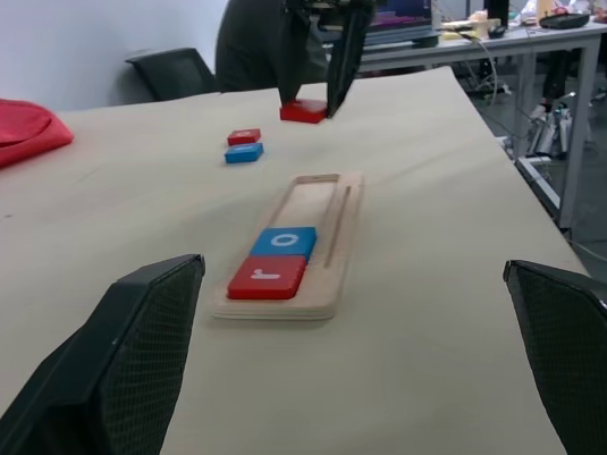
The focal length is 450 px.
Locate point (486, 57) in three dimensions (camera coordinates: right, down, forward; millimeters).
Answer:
(465, -434, 1126)

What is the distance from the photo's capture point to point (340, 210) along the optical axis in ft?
0.968

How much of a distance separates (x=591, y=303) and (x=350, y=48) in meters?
0.261

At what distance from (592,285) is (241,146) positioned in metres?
0.391

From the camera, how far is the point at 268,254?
24.1 centimetres

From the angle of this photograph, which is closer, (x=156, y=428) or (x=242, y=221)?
(x=156, y=428)

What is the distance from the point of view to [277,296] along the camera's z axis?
8.24 inches

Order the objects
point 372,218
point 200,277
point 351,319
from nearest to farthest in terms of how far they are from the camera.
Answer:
point 200,277
point 351,319
point 372,218

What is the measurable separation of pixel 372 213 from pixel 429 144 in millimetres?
143

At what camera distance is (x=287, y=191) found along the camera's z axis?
0.342m

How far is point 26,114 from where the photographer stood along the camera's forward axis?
0.582m

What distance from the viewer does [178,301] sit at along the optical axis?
0.289 ft

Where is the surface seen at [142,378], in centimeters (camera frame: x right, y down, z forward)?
(-2.5, 2.4, 7.0)

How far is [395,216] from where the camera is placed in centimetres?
29.1

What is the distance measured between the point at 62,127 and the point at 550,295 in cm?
63.1

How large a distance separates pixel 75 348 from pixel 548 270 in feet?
0.284

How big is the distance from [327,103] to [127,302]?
276 mm

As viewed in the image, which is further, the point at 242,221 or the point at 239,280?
the point at 242,221

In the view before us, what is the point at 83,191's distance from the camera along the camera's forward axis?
1.410ft

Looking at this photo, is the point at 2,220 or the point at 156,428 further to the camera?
the point at 2,220

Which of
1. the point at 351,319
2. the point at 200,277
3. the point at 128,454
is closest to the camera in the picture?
the point at 128,454

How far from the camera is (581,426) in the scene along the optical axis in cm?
7.1

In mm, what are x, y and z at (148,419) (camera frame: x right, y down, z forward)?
(-26, 32, 73)
